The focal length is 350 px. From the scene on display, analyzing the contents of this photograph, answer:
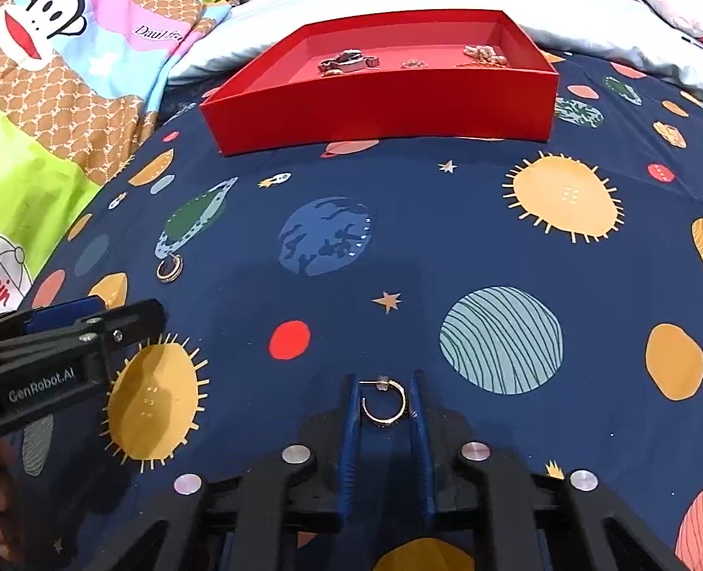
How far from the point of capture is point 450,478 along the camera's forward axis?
7.0 centimetres

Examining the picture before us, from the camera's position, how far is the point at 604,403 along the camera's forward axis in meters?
0.101

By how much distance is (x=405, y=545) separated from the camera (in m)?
0.091

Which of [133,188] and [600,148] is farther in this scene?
[133,188]

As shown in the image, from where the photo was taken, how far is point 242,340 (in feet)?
0.502

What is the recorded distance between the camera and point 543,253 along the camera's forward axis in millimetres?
145

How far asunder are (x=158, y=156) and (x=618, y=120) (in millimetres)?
421

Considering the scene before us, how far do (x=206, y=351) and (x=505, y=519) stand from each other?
0.140m

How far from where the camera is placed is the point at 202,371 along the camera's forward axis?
0.148 m

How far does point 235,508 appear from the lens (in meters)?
0.065

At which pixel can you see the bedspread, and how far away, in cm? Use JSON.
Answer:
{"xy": [496, 234], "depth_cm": 15.7}

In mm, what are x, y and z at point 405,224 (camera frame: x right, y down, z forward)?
(27, -30, 173)

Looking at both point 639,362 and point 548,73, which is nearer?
point 639,362

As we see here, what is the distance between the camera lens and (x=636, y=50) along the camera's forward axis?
0.254 metres

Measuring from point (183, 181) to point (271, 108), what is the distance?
0.096 m

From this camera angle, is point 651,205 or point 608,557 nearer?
point 608,557

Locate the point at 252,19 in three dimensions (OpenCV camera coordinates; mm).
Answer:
(-204, -510, 524)

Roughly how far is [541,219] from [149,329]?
0.202 meters
